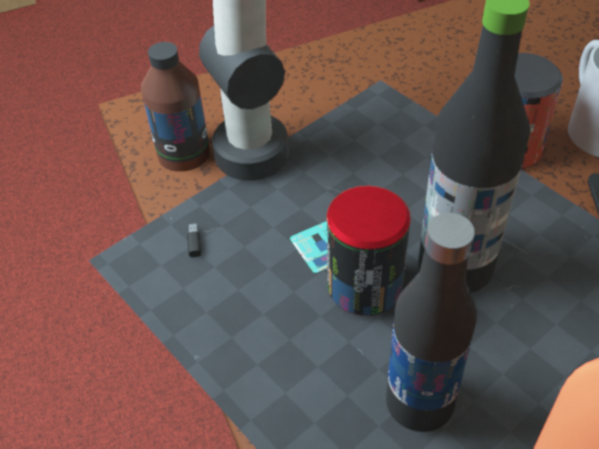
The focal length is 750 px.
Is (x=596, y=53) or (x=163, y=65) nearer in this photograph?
(x=163, y=65)

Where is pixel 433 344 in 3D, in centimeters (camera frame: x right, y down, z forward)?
(9.6, 8.6, 53.8)

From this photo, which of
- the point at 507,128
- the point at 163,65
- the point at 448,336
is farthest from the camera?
the point at 163,65

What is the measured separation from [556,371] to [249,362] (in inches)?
10.93

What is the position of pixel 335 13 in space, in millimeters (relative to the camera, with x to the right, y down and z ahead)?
(121, -707, 2519)

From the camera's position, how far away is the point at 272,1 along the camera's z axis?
2580mm

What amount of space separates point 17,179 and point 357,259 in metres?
1.63

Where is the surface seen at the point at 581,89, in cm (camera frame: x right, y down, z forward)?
(31.3, -15.0, 83.3)

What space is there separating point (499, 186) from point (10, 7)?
239.3 cm

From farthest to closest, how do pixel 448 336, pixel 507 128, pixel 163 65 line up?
pixel 163 65 → pixel 507 128 → pixel 448 336

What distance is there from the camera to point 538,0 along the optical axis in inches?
41.75

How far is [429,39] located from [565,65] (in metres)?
0.18

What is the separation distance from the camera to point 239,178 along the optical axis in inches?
33.12

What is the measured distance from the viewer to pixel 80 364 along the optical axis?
1.67 meters

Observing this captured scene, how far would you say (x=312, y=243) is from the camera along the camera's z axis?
78.2 centimetres

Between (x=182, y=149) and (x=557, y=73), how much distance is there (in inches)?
16.05

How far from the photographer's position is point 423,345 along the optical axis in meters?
0.54

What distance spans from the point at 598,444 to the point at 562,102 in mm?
627

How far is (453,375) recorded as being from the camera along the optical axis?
578 millimetres

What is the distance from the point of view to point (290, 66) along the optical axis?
981 mm

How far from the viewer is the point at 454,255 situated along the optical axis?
0.48m

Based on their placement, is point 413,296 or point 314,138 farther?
point 314,138

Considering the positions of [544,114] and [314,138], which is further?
[314,138]
